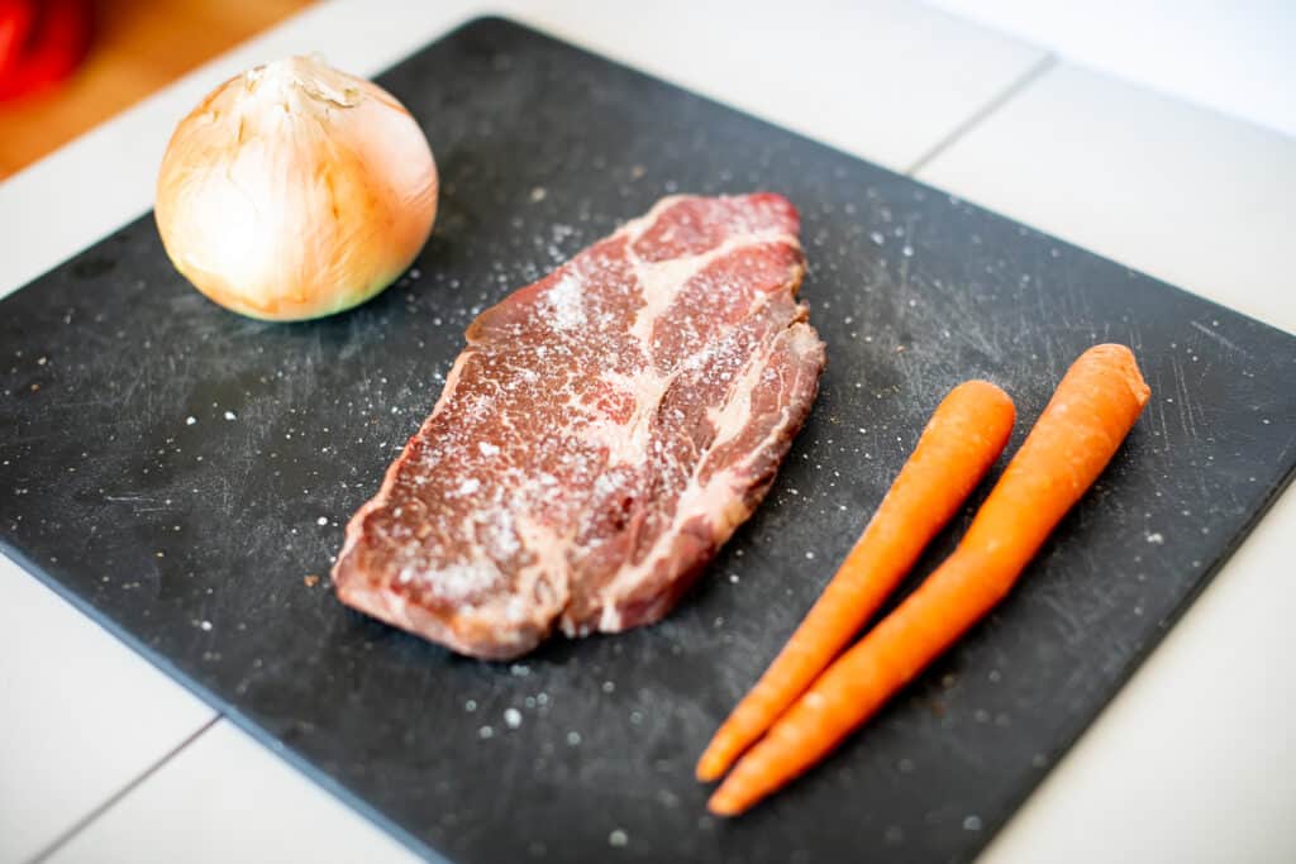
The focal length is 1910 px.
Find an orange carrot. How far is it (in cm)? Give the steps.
Pixel: (962, 574)
Endpoints: (729, 815), (1137, 368)
Size in pixels = sqrt((1137 - 729)**2 + (815 - 368)**2) = 605 px
Real size ~ 17.2 cm
Depth = focal length * real size / size in pixels = 1910 * 17.2 / 605 = 54.3 cm
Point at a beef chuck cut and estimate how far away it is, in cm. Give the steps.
Pixel: (598, 435)
Endpoints: (399, 626), (796, 237)
Size in pixels = sqrt((796 - 399)**2 + (626 - 237)**2) = 556 px
Real size ~ 16.8 cm
Depth = focal length * real size / size in pixels = 1910 * 16.8 / 556 = 57.7 cm
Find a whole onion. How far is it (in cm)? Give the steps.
Pixel: (295, 192)
Endpoints: (158, 223), (430, 158)
Size in pixels = sqrt((430 - 158)**2 + (223 - 158)**2) = 280 px
Real size ~ 8.9 cm
Depth = focal length * real size / size in pixels = 1910 * 8.9 / 280 = 60.7 cm
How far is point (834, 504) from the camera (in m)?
0.581
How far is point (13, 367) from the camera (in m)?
0.642
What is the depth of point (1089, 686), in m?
0.532
